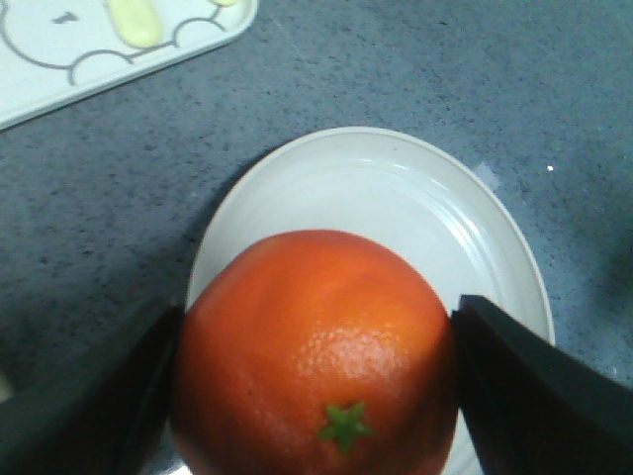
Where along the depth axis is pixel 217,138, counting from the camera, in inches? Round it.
10

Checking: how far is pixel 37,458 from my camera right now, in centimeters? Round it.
6

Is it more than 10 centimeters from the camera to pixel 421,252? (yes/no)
yes

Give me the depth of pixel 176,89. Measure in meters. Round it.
0.25

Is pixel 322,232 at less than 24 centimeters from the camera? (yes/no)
yes

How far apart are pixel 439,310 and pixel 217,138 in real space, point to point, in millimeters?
177

